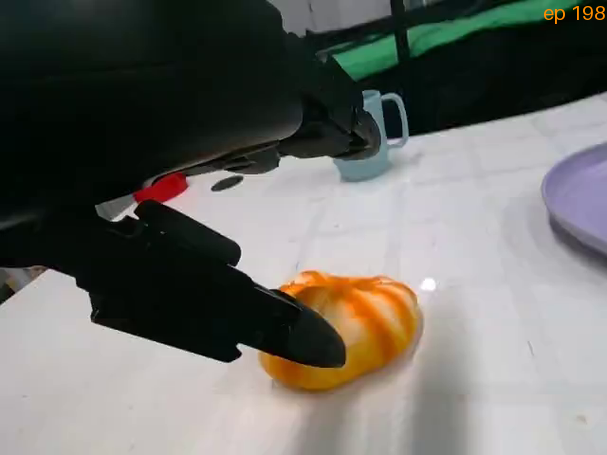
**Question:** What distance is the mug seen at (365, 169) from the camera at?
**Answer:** Approximately 48.4 cm

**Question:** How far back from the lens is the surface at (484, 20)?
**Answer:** Approximately 71.6 cm

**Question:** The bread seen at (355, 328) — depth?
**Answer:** Approximately 21.8 cm

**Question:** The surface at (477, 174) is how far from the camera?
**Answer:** Approximately 41.7 cm

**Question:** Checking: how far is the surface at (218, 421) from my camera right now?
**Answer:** Approximately 23.2 cm

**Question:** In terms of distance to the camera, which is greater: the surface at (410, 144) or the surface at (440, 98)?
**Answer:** The surface at (440, 98)

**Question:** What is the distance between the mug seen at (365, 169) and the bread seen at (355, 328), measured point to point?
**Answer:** Approximately 30.3 cm

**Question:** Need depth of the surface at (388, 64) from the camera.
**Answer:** Approximately 76.2 cm

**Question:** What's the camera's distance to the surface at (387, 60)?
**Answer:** Approximately 76.3 cm

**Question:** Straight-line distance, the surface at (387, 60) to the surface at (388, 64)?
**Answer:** Approximately 1.1 cm

